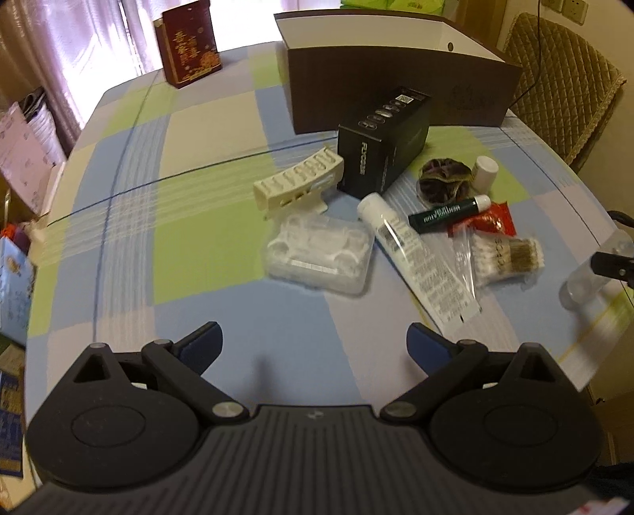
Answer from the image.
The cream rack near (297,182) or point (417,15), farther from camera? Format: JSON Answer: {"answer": "point (417,15)"}
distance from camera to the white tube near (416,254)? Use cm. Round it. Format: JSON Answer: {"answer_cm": 24}
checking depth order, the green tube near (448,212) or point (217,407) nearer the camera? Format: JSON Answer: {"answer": "point (217,407)"}
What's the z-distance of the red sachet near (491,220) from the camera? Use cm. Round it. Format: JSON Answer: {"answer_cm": 25}
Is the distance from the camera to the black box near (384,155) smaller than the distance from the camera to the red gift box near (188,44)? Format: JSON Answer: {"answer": true}
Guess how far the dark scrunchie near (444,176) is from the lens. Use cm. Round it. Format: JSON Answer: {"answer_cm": 27}
